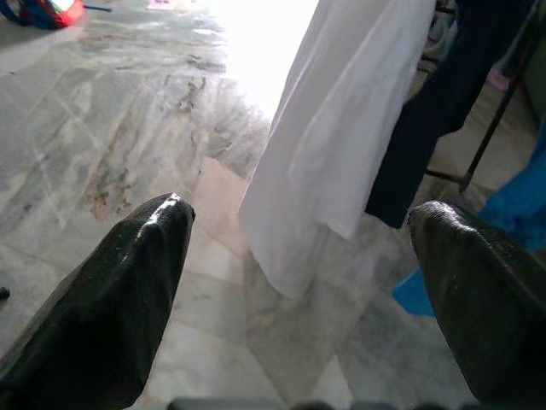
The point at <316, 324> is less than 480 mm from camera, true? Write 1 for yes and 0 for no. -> 0
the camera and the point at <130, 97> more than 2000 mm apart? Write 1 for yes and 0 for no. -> 0
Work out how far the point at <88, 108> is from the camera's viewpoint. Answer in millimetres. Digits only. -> 1237
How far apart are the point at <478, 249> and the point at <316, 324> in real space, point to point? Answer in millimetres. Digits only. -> 807
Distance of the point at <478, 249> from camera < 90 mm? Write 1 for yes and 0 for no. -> 1
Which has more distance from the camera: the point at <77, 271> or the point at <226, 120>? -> point at <226, 120>
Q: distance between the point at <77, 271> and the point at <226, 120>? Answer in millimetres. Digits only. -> 1244
